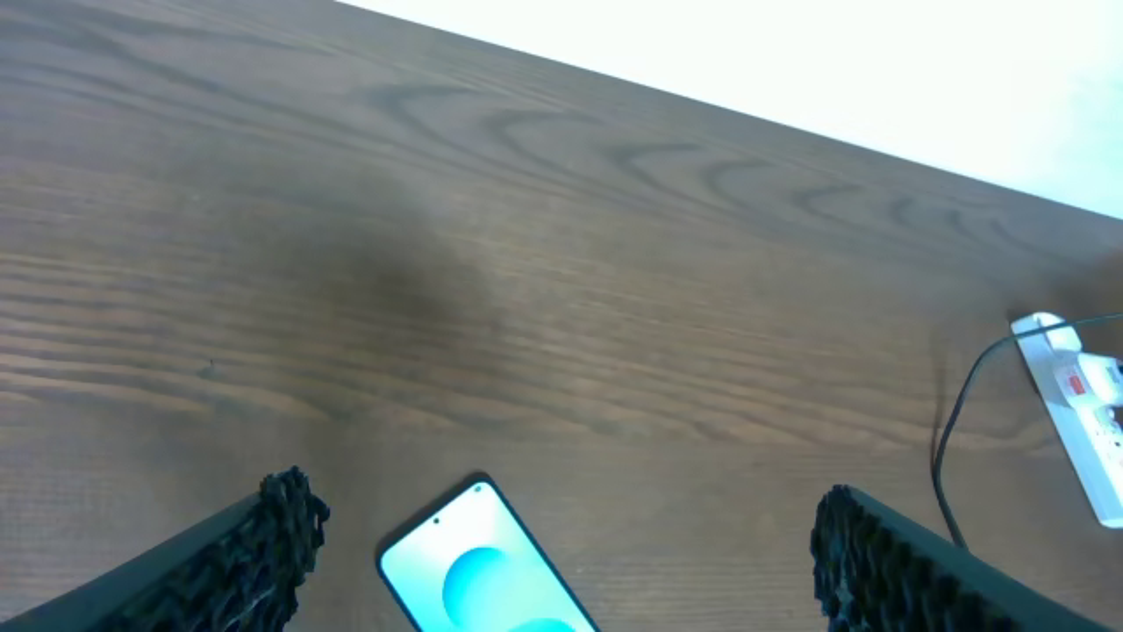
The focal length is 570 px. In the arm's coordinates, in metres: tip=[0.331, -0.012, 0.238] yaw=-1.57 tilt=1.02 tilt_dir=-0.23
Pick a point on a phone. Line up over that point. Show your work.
Phone: at (474, 580)
Spot straight below the gripper: (401, 598)
Error right in the picture ≈ 0.037 m
Error up in the picture ≈ 0.010 m
Picture right, in the arm's axes = (cos(yaw), sin(yaw)) = (cos(-1.57), sin(-1.57)) = (0.001, -1.000)
Picture up, in the arm's axes = (-sin(yaw), cos(yaw)) = (1.000, 0.001)
Move = error right × picture right + error up × picture up = 0.037 × (0.001, -1.000) + 0.010 × (1.000, 0.001) = (0.010, -0.037) m
Target = tip + move = (0.331, -0.012) + (0.010, -0.037) = (0.341, -0.049) m
Distance to move = √(0.010² + (-0.037)²) = 0.038 m
Lined up already (within 0.02 m)? 0.038 ≥ 0.02, so no
